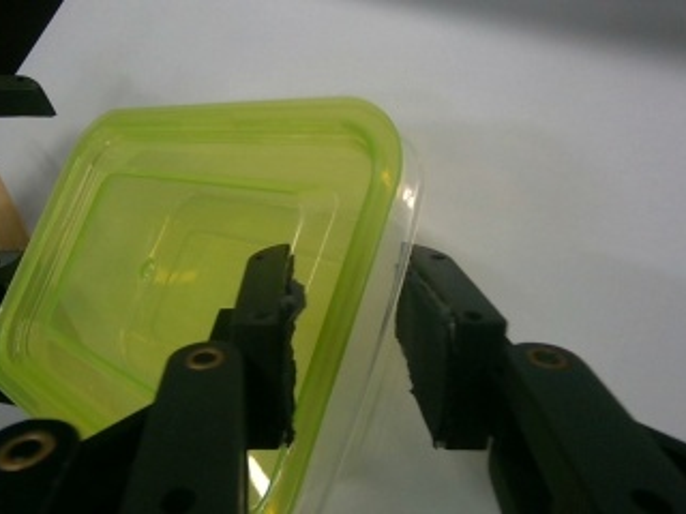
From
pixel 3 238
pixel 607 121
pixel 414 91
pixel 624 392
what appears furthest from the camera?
pixel 3 238

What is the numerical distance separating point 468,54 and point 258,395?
0.466 ft

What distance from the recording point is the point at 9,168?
0.332 meters

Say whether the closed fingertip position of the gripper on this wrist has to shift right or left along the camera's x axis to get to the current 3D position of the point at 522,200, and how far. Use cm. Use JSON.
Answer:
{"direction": "right", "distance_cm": 5.2}

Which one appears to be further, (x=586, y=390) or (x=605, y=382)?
(x=605, y=382)

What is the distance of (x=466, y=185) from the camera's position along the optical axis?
0.150m

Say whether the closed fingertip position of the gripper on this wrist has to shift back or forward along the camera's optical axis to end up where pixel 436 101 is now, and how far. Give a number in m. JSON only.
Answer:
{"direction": "forward", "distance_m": 0.053}

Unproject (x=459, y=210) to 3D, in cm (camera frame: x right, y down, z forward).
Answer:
(3.6, -1.4, 14.8)

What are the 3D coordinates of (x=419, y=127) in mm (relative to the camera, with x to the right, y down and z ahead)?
(26, -45, 166)

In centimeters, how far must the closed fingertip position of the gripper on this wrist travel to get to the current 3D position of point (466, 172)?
6.4

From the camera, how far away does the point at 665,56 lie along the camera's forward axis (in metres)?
0.133

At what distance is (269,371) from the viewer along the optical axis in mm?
73

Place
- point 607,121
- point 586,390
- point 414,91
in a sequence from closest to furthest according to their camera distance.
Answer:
point 586,390 < point 607,121 < point 414,91

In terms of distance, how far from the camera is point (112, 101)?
284 mm

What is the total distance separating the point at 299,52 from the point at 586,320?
0.163m

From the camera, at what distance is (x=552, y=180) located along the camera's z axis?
0.138 meters

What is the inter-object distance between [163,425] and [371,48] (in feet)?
0.570

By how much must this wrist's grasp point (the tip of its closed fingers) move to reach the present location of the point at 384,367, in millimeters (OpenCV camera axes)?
(13, 27, 31)

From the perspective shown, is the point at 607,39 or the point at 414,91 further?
the point at 414,91

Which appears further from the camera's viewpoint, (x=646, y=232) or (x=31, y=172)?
(x=31, y=172)

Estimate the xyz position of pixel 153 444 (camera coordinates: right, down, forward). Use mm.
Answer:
(-22, 22, 52)

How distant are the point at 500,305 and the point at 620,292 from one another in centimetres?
2.8

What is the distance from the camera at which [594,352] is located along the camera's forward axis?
119 mm

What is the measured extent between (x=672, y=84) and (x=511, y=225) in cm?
5.4

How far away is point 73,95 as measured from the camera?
0.317 meters

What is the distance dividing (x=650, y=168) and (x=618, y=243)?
0.022 metres

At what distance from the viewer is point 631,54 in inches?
5.43
